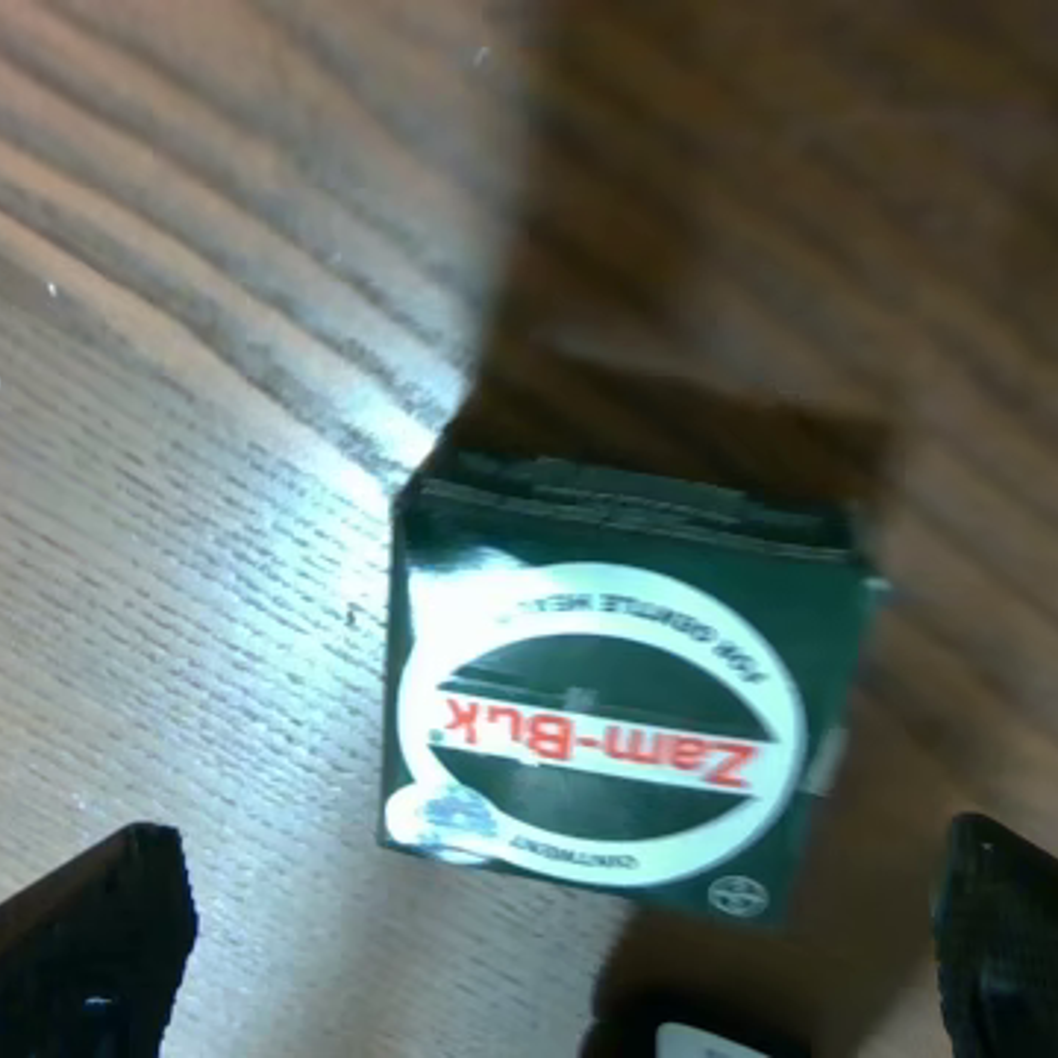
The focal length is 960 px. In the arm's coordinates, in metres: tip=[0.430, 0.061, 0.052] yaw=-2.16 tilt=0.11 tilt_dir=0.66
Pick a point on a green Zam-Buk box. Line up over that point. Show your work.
Green Zam-Buk box: pixel (615, 706)
Going straight down, the gripper lands at: (557, 676)
Error right in the image ≈ 0.009 m
Error up in the image ≈ -0.004 m
Image right, in the arm's axes = (cos(yaw), sin(yaw)) = (cos(-2.16), sin(-2.16)) = (-0.556, -0.831)
Image up, in the arm's axes = (-sin(yaw), cos(yaw)) = (0.831, -0.556)
Move = error right * image right + error up * image up = 0.009 * (-0.556, -0.831) + (-0.004) * (0.831, -0.556) = (-0.008, -0.005) m
Target = tip + move = (0.430, 0.061) + (-0.008, -0.005) = (0.422, 0.056) m
Length of the move = sqrt((-0.008)^2 + (-0.005)^2) = 0.009 m
Lined up already (within 0.02 m)? 0.009 < 0.02, so yes
